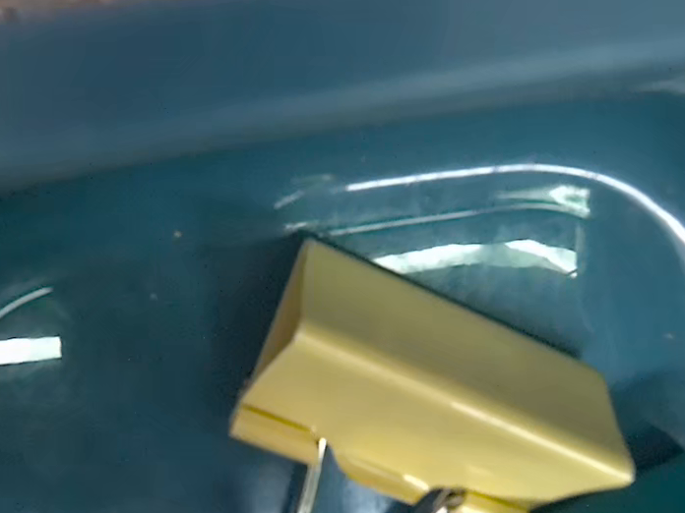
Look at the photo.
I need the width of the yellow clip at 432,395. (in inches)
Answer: 1.2 in
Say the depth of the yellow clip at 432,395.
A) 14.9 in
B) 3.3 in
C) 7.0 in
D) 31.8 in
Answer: B)
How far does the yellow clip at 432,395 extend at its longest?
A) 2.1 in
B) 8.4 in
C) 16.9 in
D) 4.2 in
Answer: A)
